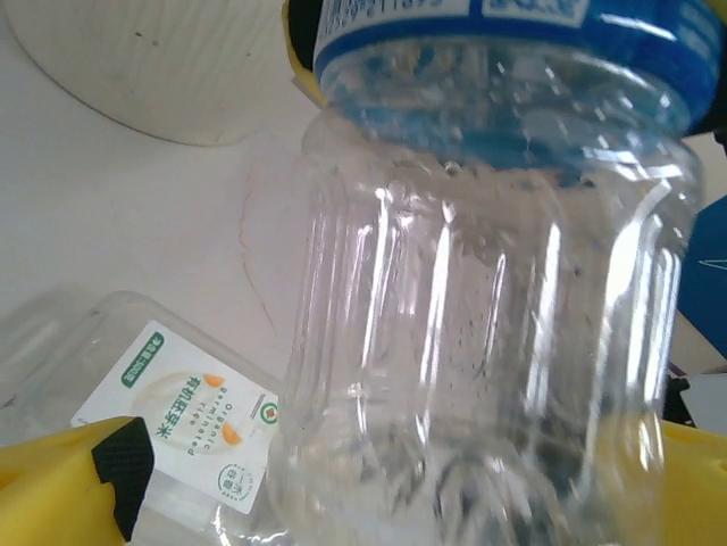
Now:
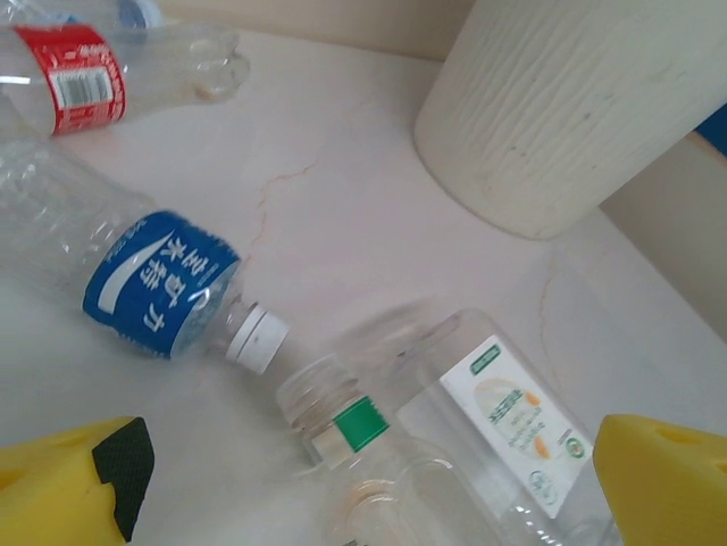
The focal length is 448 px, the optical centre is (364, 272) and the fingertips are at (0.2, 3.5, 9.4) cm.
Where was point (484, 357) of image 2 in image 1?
[142, 356]
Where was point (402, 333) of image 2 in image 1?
[37, 342]
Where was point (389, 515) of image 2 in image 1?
out of view
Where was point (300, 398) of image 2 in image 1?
out of view
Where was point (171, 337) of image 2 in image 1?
out of view
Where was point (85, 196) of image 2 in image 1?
out of view
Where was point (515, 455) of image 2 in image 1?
[198, 462]
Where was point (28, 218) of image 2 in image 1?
out of view
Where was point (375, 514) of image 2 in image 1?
out of view
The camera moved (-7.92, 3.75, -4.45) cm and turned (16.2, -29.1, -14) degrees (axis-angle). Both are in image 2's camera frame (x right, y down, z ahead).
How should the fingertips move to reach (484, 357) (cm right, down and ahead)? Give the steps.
Same point in image 1: (142, 356)
Lens distortion: small
Without the rotation = (142, 356) rotated by (-16.2, 29.1, 14) degrees = (350, 451)
Parallax in x = 350 - 484 = -134 px
Pixels from centre = 350 - 364 = -14 px
Depth = (focal length * move right - pixels from centre * move ahead) / parallax = (448 * (-7.92) - (-14) * (-4.45)) / (-134) = (-3548.16 - 62.3) / (-134) = -3610.46 / (-134) = 26.9 cm
Right of the camera = (x - centre x) * depth / focal length = (484 - 364) * 26.9 / 448 = 7.2 cm
Down from the camera = (y - centre y) * depth / focal length = (357 - 272) * 26.9 / 448 = 5.1 cm
Offset = (right, down, depth) - fingertips = (7.2, 5.1, 26.9) - (0.2, 3.5, 9.4) = (7.0, 1.6, 17.5) cm
If I closed now, would that point be between the fingertips? no
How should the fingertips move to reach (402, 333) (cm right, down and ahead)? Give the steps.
Same point in image 1: (37, 342)
Lens distortion: small
Without the rotation = (37, 342) rotated by (-16.2, 29.1, 14) degrees = (279, 407)
Parallax in x = 279 - 402 = -123 px
Pixels from centre = 279 - 364 = -85 px
Depth = (focal length * move right - pixels from centre * move ahead) / parallax = (448 * (-7.92) - (-85) * (-4.45)) / (-123) = (-3548.16 - 378.25) / (-123) = -3926.41 / (-123) = 31.9 cm
Right of the camera = (x - centre x) * depth / focal length = (402 - 364) * 31.9 / 448 = 2.7 cm
Down from the camera = (y - centre y) * depth / focal length = (333 - 272) * 31.9 / 448 = 4.3 cm
Offset = (right, down, depth) - fingertips = (2.7, 4.3, 31.9) - (0.2, 3.5, 9.4) = (2.5, 0.8, 22.5) cm
If I closed now, would that point be between the fingertips? no
